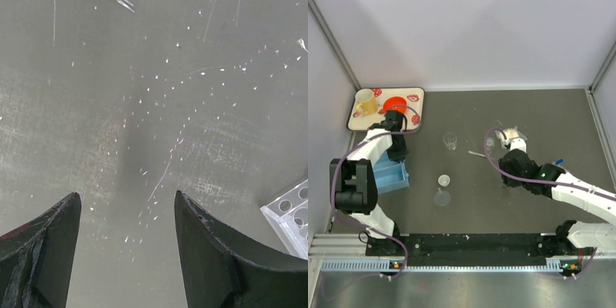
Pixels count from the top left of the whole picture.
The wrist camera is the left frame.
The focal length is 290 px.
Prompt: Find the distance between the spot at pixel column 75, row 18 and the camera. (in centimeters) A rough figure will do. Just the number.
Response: 23

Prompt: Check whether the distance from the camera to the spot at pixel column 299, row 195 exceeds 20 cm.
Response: yes

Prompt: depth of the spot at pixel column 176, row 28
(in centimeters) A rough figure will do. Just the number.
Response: 23

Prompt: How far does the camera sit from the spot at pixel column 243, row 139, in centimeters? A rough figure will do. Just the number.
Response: 24

